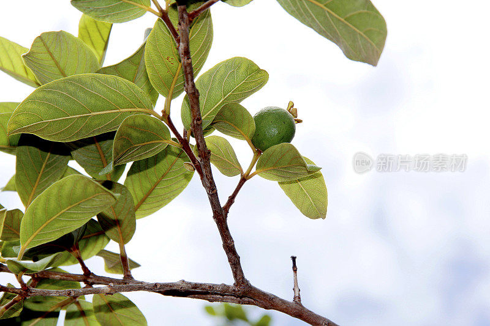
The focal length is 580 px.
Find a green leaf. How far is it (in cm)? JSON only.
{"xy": [79, 107], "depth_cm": 33.7}
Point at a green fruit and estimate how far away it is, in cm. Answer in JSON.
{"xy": [272, 127], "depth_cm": 36.2}
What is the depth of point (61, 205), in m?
0.34
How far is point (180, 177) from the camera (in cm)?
41.8
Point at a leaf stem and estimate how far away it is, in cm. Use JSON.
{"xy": [124, 261], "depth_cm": 40.9}
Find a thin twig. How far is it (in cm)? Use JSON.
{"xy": [204, 149], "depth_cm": 32.3}
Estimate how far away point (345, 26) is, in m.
0.29
